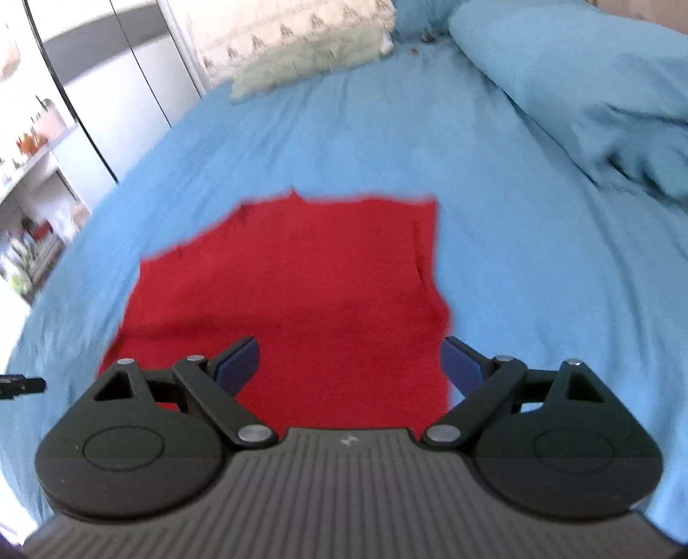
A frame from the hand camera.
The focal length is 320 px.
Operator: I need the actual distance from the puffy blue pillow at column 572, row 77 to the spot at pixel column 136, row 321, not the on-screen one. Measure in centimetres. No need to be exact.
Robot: 70 cm
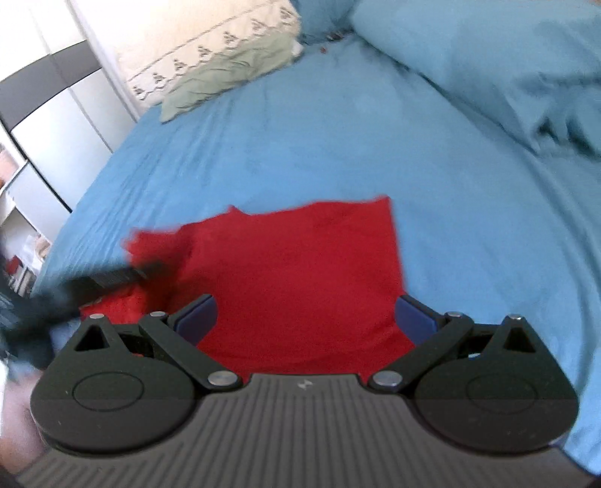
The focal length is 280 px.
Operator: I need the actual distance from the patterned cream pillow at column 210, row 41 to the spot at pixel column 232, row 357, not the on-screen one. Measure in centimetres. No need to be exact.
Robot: 145 cm
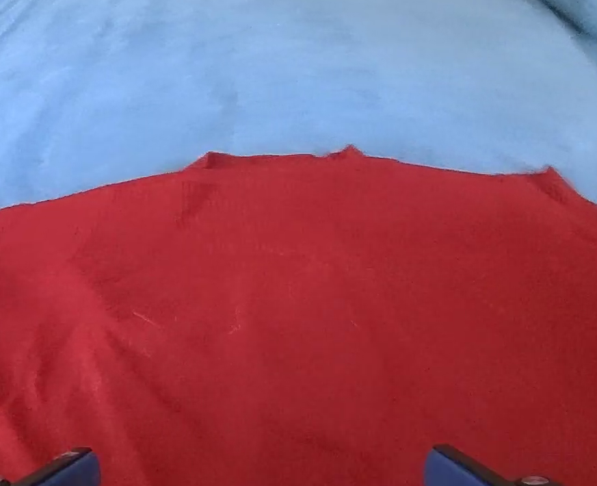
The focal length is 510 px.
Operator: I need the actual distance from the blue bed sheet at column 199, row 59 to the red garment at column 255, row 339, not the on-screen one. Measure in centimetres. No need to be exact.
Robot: 29 cm
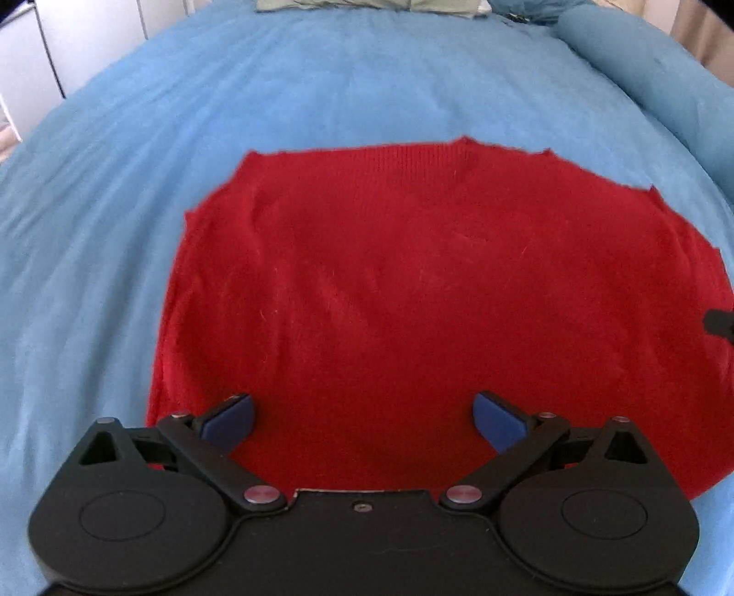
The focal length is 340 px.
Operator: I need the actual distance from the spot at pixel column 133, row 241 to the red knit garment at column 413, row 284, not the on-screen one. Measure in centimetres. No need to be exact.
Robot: 19 cm
